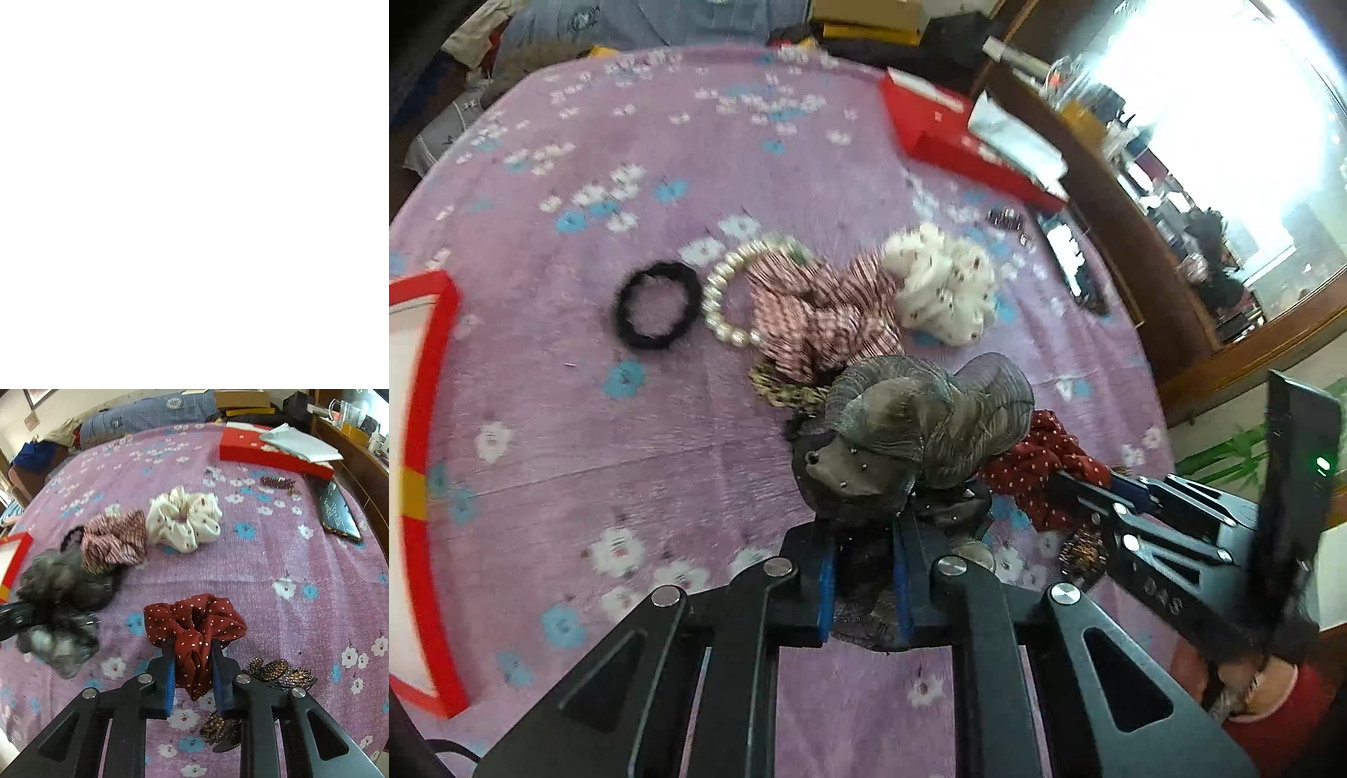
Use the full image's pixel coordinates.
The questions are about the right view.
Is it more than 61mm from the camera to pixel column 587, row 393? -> Yep.
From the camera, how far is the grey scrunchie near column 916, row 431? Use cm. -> 9.8
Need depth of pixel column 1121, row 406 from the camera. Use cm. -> 30.7
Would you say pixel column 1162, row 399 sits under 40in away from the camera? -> Yep.
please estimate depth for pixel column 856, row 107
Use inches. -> 13.9
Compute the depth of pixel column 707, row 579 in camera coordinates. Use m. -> 0.142
